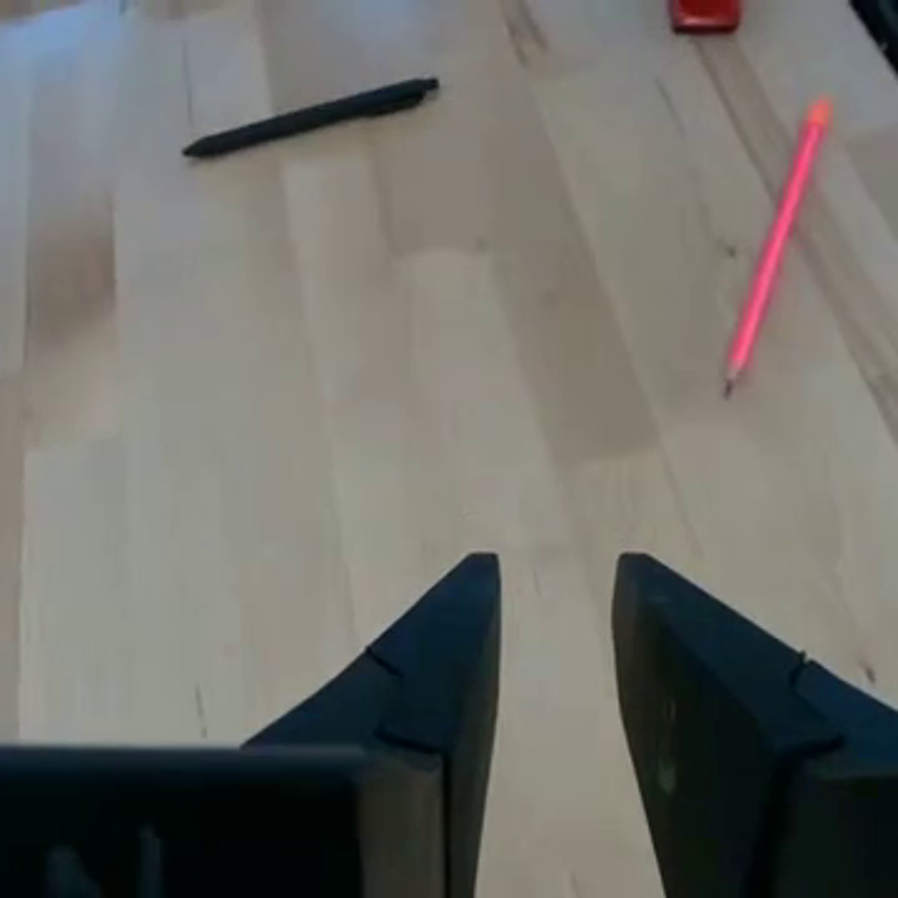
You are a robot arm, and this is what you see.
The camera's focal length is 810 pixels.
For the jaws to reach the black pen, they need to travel 6.3 cm left, 9.0 cm up and 38.6 cm forward.
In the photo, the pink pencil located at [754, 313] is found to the right of the gripper.
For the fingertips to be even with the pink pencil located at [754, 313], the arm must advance 27.1 cm.
